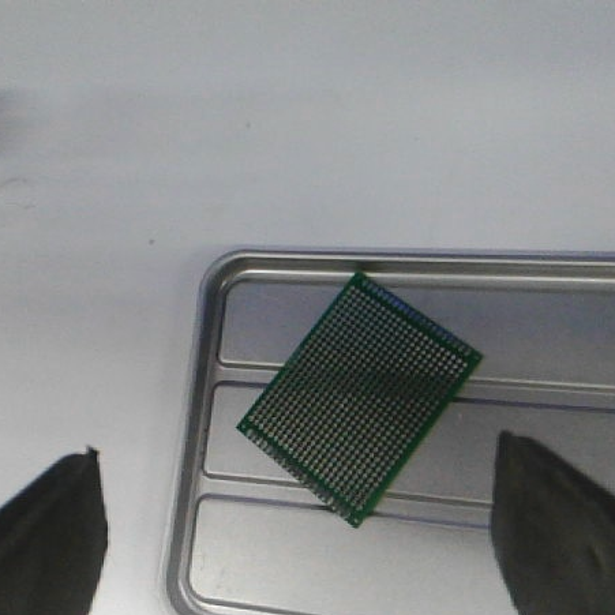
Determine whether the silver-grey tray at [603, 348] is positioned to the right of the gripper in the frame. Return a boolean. True
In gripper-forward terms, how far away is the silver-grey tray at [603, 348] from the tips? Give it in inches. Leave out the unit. 5.1
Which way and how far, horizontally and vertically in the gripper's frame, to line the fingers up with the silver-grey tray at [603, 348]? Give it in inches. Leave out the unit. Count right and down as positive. 4.4, 1.1
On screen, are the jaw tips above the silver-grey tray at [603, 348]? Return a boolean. False
